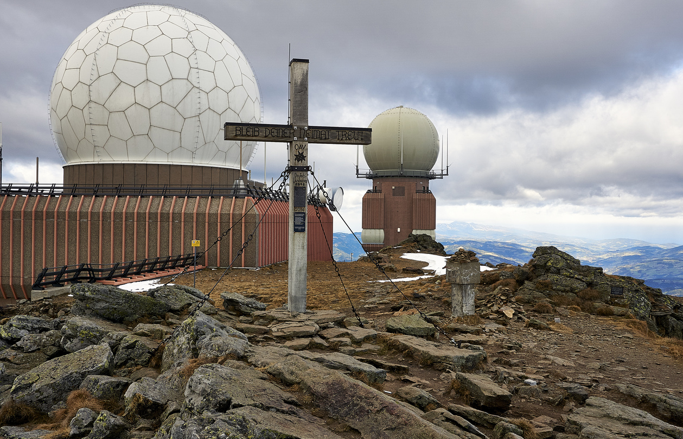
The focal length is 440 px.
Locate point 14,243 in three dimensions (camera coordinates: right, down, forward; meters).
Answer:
(-15.98, 1.18, 21.17)

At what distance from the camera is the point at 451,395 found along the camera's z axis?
21.7 ft

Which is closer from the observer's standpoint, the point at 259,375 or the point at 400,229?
the point at 259,375

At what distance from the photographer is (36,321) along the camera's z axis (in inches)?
335

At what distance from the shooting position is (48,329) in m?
8.52

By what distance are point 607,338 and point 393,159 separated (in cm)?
3256

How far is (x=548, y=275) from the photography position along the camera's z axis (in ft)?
48.9

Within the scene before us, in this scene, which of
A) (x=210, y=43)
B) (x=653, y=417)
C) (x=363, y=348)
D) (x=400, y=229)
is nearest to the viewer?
(x=653, y=417)

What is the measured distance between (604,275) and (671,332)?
2483 mm

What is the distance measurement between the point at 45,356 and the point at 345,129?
8.39 m

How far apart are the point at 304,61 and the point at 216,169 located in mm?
15491

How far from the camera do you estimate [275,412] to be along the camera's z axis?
4.73m

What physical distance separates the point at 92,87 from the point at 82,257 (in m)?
9.50

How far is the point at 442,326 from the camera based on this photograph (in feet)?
36.2

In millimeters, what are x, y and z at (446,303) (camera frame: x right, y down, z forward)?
(3339, 2661, 14195)

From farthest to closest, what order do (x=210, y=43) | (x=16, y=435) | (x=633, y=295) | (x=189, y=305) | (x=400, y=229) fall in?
(x=400, y=229), (x=210, y=43), (x=633, y=295), (x=189, y=305), (x=16, y=435)

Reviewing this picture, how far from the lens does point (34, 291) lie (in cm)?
1363

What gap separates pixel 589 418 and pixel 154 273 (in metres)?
16.3

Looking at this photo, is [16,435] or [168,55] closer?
[16,435]

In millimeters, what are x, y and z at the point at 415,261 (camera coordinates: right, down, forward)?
(4433, 2508, 26578)

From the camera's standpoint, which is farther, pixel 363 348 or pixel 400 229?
pixel 400 229

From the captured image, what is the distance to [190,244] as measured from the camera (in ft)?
67.9

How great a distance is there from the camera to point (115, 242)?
818 inches
